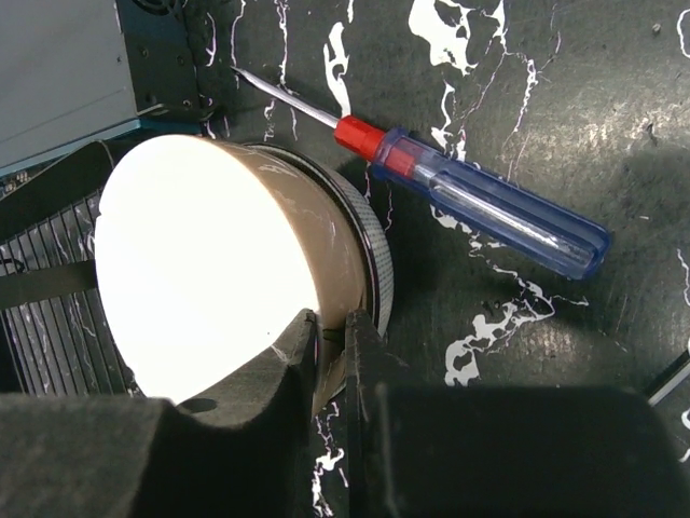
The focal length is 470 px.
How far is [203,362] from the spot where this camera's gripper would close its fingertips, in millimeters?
60

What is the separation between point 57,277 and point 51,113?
14.3 centimetres

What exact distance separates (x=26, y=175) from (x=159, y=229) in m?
0.220

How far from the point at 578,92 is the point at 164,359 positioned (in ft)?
0.621

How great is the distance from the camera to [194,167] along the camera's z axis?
15.4 cm

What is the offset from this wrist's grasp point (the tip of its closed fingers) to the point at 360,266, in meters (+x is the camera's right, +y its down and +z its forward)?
(0.010, -0.017, 0.002)

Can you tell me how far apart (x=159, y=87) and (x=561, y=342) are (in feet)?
0.761

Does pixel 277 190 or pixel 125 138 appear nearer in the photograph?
pixel 277 190

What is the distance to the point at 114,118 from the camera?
0.249 metres

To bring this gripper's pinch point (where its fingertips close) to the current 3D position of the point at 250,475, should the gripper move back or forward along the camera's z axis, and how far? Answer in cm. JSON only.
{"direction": "back", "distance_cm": 9.7}

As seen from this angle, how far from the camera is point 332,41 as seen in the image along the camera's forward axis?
8.71 inches

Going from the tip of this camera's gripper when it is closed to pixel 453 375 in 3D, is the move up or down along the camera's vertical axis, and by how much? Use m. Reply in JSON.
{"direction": "down", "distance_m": 0.035}

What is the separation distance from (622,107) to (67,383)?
18.08 inches

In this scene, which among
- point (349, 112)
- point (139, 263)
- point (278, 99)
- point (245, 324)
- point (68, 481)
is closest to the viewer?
point (68, 481)

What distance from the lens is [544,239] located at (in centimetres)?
16.8

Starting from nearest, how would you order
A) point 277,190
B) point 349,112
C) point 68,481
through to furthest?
point 68,481 → point 277,190 → point 349,112

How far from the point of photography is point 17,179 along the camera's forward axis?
355mm

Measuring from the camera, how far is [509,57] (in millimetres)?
181

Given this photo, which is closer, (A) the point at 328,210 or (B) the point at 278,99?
(A) the point at 328,210

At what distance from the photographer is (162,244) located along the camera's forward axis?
17.4cm

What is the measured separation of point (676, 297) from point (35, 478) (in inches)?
7.62

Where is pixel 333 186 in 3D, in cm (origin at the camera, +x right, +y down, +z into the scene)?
(-0.4, -2.5, 16.4)

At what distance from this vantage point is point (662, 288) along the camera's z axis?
16.6 centimetres

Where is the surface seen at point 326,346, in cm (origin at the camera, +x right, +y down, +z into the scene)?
(-0.6, 2.6, 13.7)

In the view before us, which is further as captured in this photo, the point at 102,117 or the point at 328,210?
the point at 102,117

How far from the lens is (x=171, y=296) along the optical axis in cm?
17.9

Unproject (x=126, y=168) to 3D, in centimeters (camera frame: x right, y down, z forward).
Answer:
(-7.8, -3.2, 16.7)
